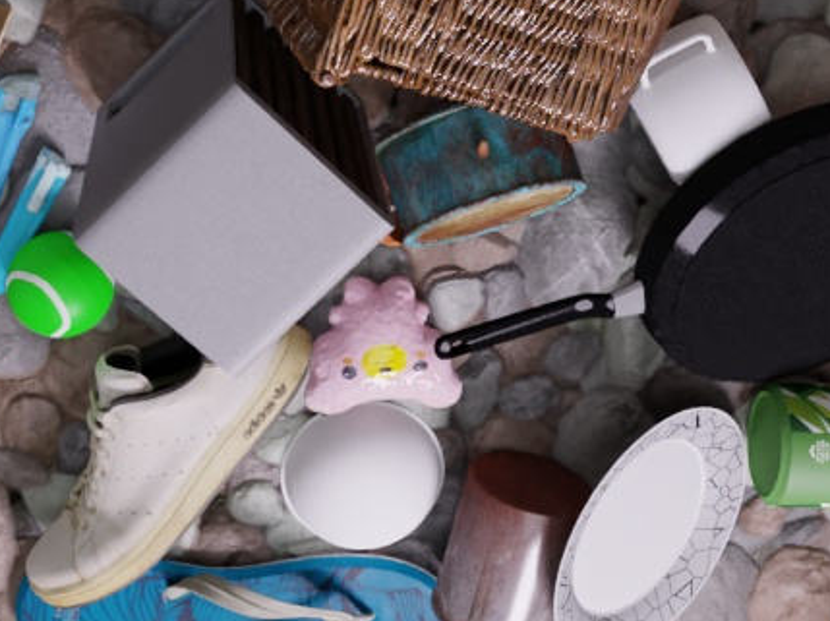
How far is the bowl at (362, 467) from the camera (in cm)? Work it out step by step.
Opposite edges: (280, 475), (444, 475)
Actual size parallel to the image plane ≈ 10.9 cm
Size in pixels = 444 - 280 = 164 px
Focal length ≈ 1780 px
Depth = focal length · actual size / size in pixels = 1780 · 10.9 / 164 = 118.3 cm
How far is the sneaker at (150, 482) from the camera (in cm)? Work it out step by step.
Opposite edges: (298, 326), (71, 607)
Actual size parallel to the image plane ≈ 22.7 cm
Size in pixels = √((298 - 71)² + (607 - 326)²) = 361 px
Depth = focal length · actual size / size in pixels = 1780 · 22.7 / 361 = 111.9 cm
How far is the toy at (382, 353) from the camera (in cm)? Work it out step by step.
Opposite edges: (304, 388), (462, 388)
Actual size parallel to the image plane ≈ 10.1 cm
Size in pixels = 462 - 304 = 158 px
Depth = focal length · actual size / size in pixels = 1780 · 10.1 / 158 = 113.8 cm
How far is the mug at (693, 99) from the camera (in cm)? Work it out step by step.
Opposite edges: (664, 34), (733, 141)
Actual size parallel to the image plane ≈ 7.7 cm
Size in pixels = √((733 - 664)² + (141 - 34)²) = 127 px
Depth = focal length · actual size / size in pixels = 1780 · 7.7 / 127 = 107.9 cm
